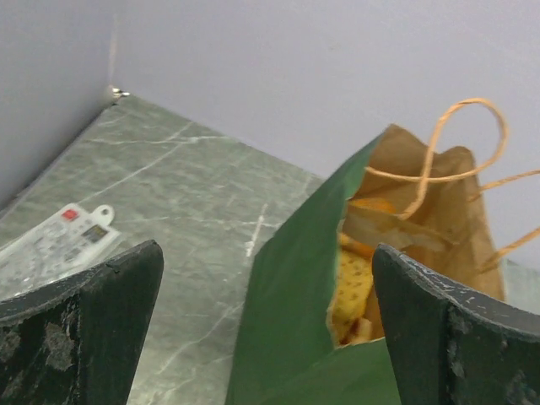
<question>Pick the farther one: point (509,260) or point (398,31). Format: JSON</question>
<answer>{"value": "point (509,260)"}</answer>
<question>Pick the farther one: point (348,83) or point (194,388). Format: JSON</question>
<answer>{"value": "point (348,83)"}</answer>
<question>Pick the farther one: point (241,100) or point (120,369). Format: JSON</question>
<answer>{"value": "point (241,100)"}</answer>
